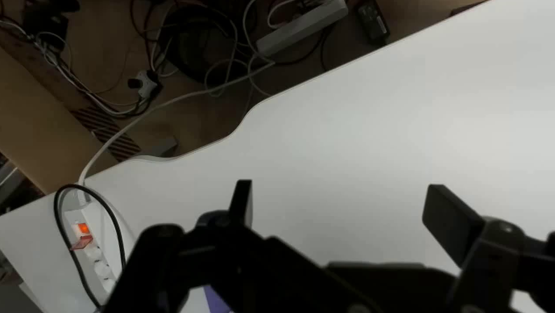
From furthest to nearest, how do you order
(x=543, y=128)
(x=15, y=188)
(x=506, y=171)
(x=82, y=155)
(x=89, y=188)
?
(x=82, y=155) → (x=15, y=188) → (x=89, y=188) → (x=506, y=171) → (x=543, y=128)

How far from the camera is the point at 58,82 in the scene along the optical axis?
4.842 ft

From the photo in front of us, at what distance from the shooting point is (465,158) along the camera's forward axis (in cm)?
41.8

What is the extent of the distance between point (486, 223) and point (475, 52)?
0.33 metres

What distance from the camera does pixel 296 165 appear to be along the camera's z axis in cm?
48.0

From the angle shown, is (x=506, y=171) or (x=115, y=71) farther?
(x=115, y=71)

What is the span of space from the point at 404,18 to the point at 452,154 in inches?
32.57

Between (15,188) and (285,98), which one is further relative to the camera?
(15,188)

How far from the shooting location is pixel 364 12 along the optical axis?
3.470ft

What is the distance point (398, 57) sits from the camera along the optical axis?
0.39 metres

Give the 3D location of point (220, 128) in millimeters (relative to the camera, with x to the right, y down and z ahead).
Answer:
(-243, -118, 1373)

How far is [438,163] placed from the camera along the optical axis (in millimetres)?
429

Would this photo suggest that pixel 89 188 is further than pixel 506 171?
Yes

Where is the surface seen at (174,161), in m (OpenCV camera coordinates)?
(-0.169, 0.009, 0.531)

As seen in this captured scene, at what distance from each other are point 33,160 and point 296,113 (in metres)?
1.02

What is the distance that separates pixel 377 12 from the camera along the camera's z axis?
105.2 centimetres

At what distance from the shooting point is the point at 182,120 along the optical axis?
4.607 ft

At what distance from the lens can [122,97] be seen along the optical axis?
144.3 centimetres

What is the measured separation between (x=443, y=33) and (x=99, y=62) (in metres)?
1.45

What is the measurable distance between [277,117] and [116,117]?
4.145ft

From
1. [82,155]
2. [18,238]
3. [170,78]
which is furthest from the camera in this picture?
[170,78]

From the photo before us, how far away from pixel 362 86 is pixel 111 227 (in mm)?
522

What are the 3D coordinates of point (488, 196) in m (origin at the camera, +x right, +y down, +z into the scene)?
(0.283, 0.054, 0.429)
